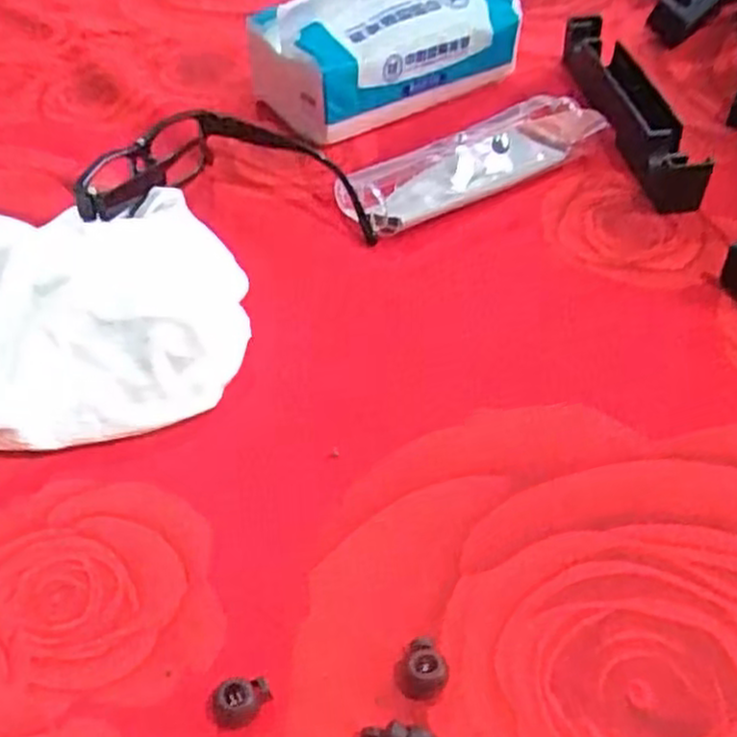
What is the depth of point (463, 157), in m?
0.429
